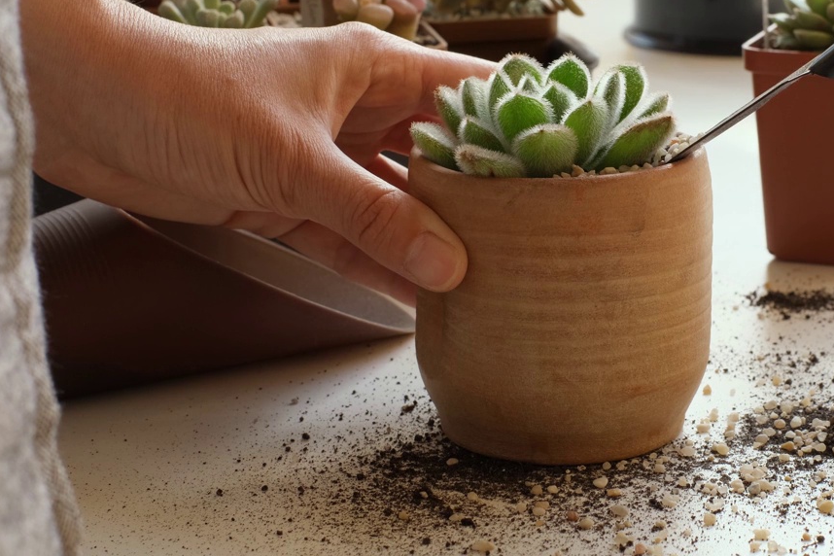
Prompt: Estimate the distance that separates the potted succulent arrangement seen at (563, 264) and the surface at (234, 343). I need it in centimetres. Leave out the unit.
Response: 14.2

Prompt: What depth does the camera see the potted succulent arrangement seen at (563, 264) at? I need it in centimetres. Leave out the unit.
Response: 48.5

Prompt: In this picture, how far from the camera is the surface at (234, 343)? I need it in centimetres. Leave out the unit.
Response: 57.4

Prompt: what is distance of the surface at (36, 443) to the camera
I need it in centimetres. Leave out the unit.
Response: 34.5

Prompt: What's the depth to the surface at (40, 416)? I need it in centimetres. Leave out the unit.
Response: 34.5

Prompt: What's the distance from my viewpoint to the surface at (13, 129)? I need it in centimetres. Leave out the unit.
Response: 34.2

